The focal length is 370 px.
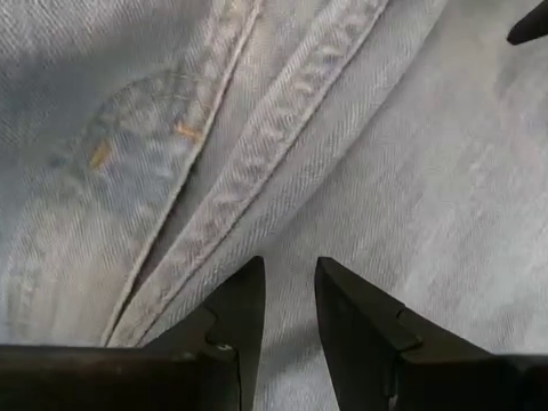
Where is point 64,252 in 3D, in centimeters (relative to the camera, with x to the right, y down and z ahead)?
(-6.5, 1.5, 10.8)

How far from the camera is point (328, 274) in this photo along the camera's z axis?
0.091 meters

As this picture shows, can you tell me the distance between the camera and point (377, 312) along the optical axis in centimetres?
7.1

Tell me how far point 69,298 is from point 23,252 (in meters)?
0.020

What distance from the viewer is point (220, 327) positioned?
0.208 ft

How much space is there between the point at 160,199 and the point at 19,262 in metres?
0.048

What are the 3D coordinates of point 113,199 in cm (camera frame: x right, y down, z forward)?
(-4.9, -0.2, 10.9)

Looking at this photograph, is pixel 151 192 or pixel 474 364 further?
pixel 151 192

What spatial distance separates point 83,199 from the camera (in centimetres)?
10.9

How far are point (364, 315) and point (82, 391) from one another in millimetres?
50

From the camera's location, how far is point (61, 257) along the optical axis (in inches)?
4.26

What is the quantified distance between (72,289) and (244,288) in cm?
6.1

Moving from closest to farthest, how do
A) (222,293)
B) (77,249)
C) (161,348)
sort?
(161,348), (222,293), (77,249)

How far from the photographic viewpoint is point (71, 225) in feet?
0.357

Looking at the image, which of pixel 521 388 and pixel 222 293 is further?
pixel 222 293

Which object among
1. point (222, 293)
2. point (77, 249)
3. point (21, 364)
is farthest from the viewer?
point (77, 249)

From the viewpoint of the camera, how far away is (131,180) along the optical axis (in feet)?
0.358

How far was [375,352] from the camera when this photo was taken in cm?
6.5

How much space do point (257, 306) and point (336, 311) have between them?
0.018 m

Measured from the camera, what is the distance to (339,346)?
0.269 ft

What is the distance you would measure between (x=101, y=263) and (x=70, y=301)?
0.049 ft

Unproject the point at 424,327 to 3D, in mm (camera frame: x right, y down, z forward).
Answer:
(26, 21, 67)
